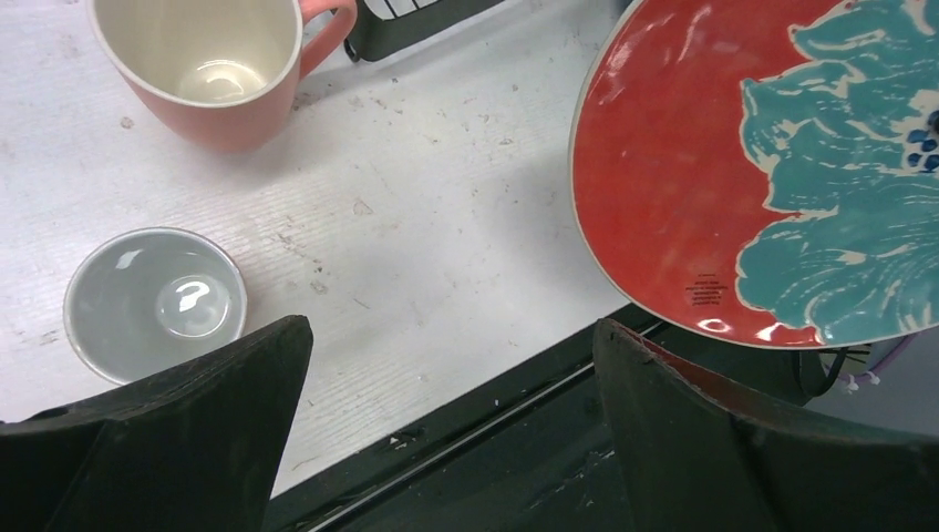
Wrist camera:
**Question:** If the photo were rotated a quarter turn clockwise, would the white orange-handled mug end up nearer the top or bottom?
A) bottom B) top
**Answer:** B) top

**Question:** Which way, right or left, should the robot turn its wrist to bring the small white bowl near <154, 313> to the middle of the picture?
A) right B) left
**Answer:** B) left

